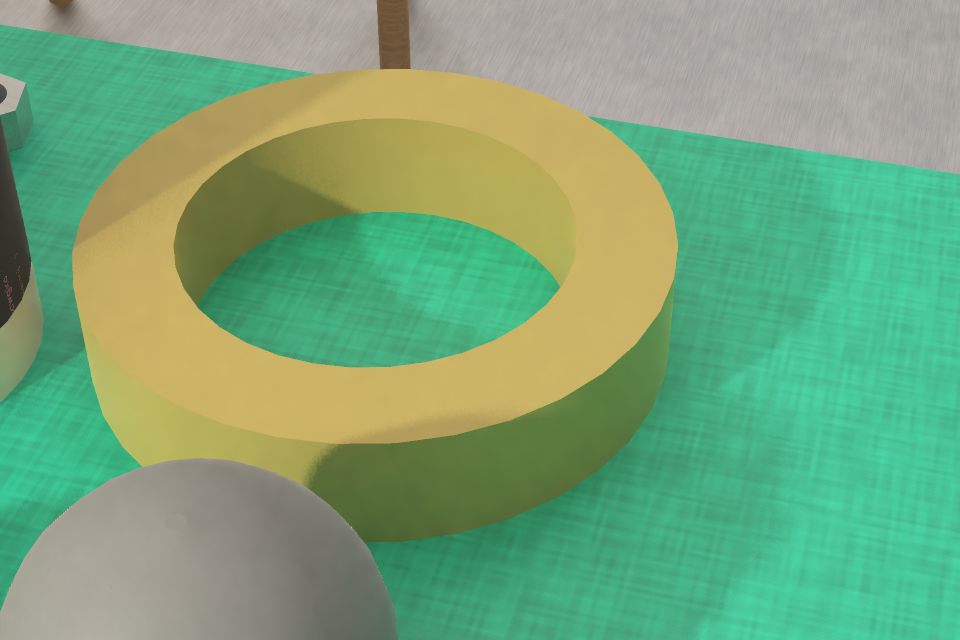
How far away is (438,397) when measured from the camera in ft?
0.97

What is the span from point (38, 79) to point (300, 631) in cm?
22.6

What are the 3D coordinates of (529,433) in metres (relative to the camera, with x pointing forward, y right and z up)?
(0.296, 0.008, -0.019)

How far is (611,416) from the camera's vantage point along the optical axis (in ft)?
1.02

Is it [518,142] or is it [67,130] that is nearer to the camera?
[518,142]

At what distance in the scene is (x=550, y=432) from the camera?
0.30 meters

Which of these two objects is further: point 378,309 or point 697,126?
point 697,126

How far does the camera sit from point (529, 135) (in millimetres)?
354

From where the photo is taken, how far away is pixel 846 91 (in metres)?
1.81

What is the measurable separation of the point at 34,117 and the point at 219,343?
12.2 cm

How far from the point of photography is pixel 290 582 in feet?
0.75

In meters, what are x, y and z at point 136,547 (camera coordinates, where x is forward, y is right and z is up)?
(0.228, -0.045, -0.030)

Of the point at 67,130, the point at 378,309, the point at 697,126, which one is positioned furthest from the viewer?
the point at 697,126

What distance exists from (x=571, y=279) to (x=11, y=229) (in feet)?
0.34

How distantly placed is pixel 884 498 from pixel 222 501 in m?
0.13

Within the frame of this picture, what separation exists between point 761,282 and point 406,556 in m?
0.10

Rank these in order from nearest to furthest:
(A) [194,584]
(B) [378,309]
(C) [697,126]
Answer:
(A) [194,584], (B) [378,309], (C) [697,126]

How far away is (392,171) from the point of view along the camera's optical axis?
0.37 m

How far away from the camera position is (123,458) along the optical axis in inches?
12.55

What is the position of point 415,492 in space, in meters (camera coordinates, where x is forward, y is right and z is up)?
(0.296, -0.011, -0.029)

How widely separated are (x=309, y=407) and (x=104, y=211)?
70 mm

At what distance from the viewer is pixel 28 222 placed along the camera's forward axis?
1.222ft

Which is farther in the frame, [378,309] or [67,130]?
[67,130]
